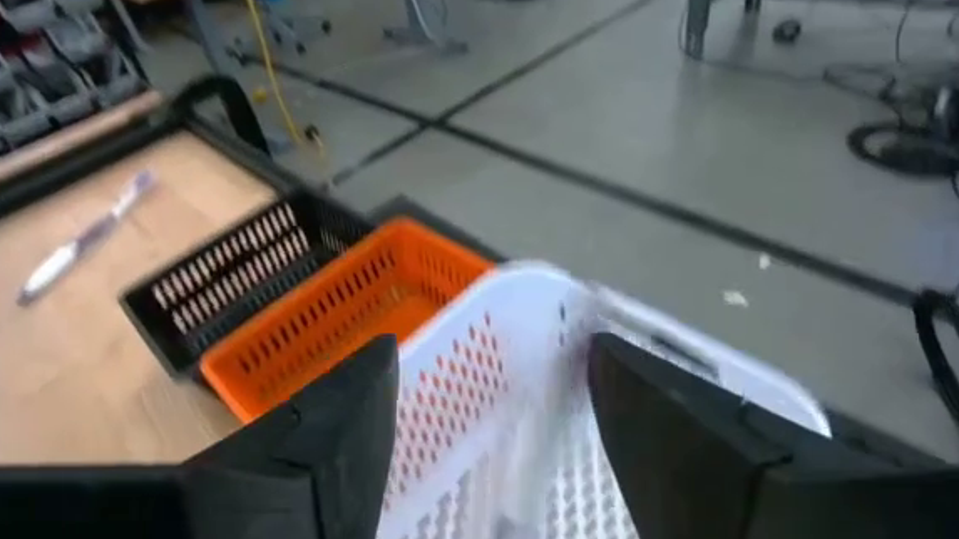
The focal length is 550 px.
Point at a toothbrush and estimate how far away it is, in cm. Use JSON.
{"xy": [77, 248], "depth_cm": 51.2}
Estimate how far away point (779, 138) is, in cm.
187.4
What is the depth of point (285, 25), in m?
3.57
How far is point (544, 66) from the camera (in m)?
2.67
